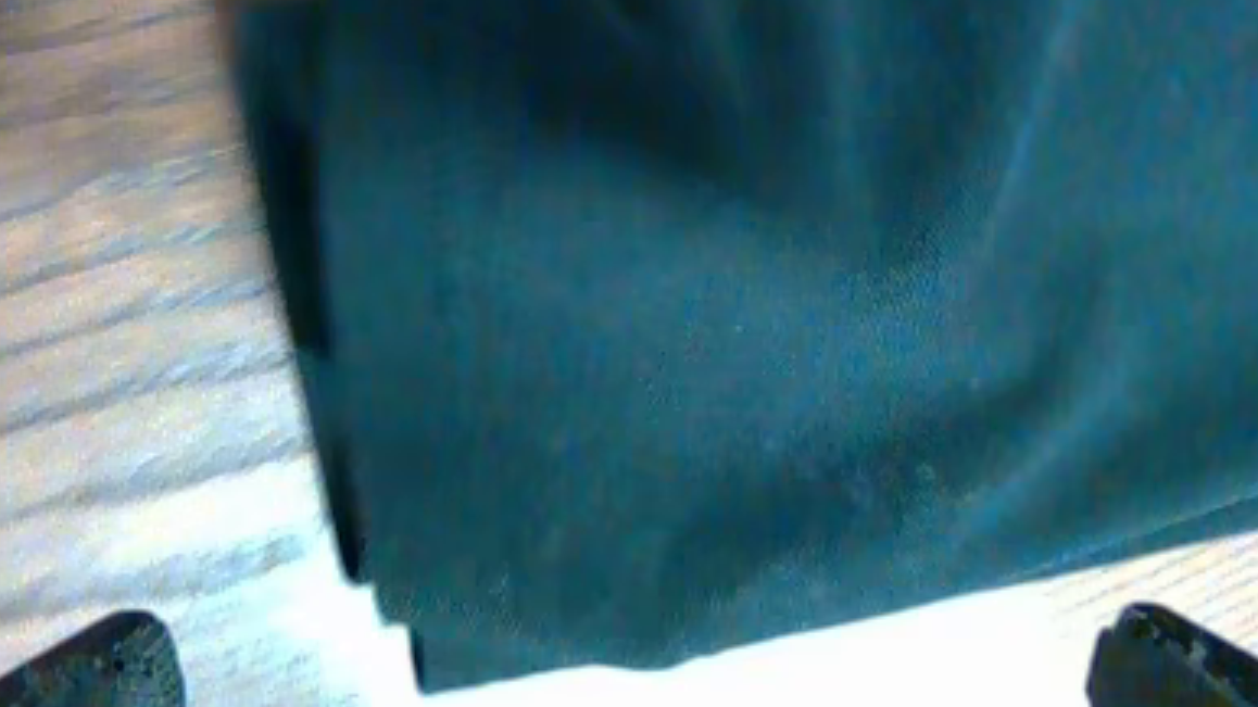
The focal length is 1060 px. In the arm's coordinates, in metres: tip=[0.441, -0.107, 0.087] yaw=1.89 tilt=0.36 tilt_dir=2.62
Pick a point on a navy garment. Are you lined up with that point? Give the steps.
Navy garment: at (910, 242)
Where the gripper would land: (500, 391)
Error right in the image ≈ 0.070 m
Error up in the image ≈ 0.022 m
Image right, in the arm's axes = (cos(yaw), sin(yaw)) = (cos(1.89), sin(1.89)) = (-0.314, 0.949)
Image up, in the arm's axes = (-sin(yaw), cos(yaw)) = (-0.949, -0.314)
Move = error right × image right + error up × image up = 0.070 × (-0.314, 0.949) + 0.022 × (-0.949, -0.314) = (-0.043, 0.060) m
New position = tip + move = (0.441, -0.107) + (-0.043, 0.060) = (0.398, -0.047) m
Distance to move = √((-0.043)² + 0.060²) = 0.074 m
Lined up (within 0.02 m)? 0.074 ≥ 0.02, so no
